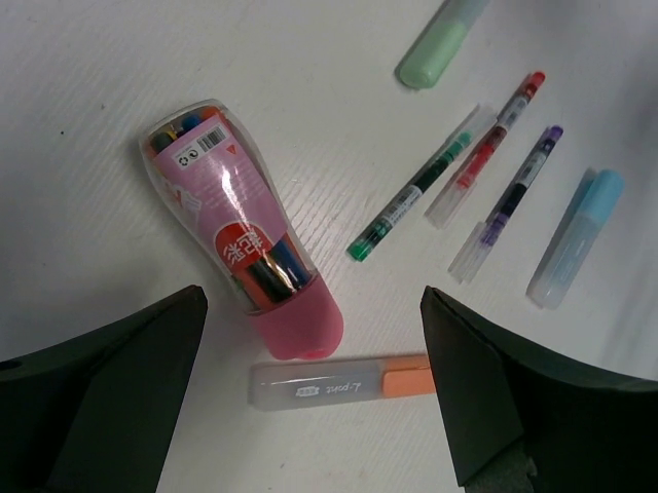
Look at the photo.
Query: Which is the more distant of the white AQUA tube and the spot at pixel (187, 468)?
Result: no white AQUA tube in view
Query: Find the pink tube. Give the pixel, then the depth in cm.
Result: (248, 247), 17.8 centimeters
